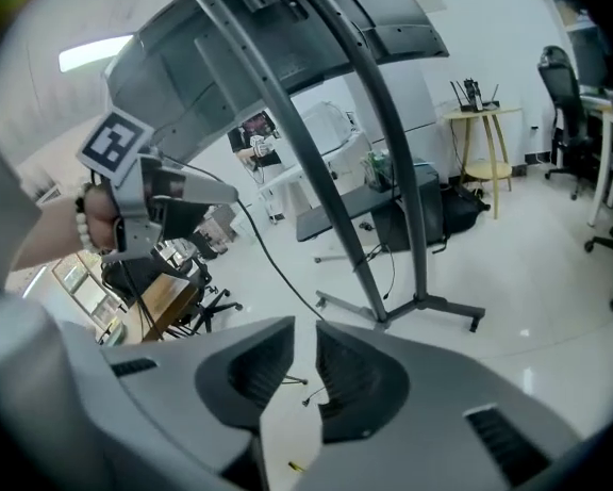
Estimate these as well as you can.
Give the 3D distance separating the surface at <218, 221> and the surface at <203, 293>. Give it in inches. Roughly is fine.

about 93 inches

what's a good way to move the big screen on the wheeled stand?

push it slowly by its upright poles and keep the wheels clear of the loose cables.

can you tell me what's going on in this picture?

it's a fisheye view past dark gripper jaws into a white-walled room with office chairs, a big screen on a wheeled stand, and someone's hand holding a device with a square black-and-white marker on it.

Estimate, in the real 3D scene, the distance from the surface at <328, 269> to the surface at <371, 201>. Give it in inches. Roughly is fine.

about 34 inches

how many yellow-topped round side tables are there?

just one

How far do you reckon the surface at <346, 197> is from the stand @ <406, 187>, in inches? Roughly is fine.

about 9 inches

